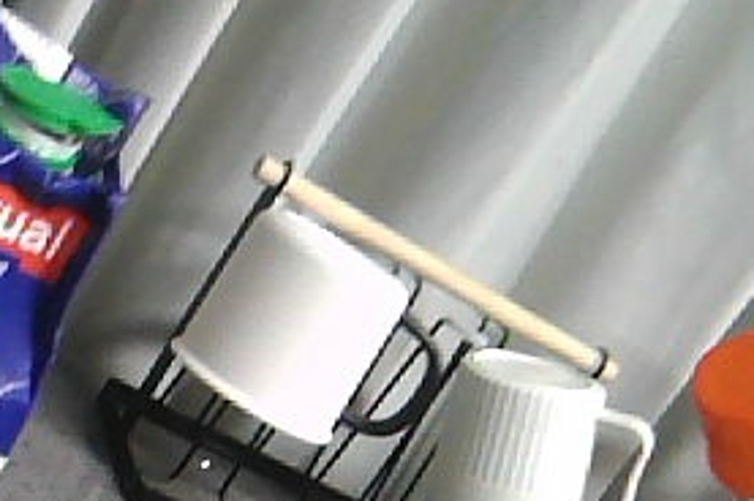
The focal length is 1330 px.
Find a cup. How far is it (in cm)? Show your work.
Location: (507, 477)
Endpoints: (443, 436), (636, 494)
Size in pixels = sqrt((636 - 443)^2 + (494 - 436)^2) = 202 px
Real size ≈ 10.5 cm
Depth = focal length * real size / size in pixels = 1330 * 10.5 / 202 = 69.1 cm
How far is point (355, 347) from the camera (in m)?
0.65
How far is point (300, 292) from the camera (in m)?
0.64
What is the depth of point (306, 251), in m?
0.64
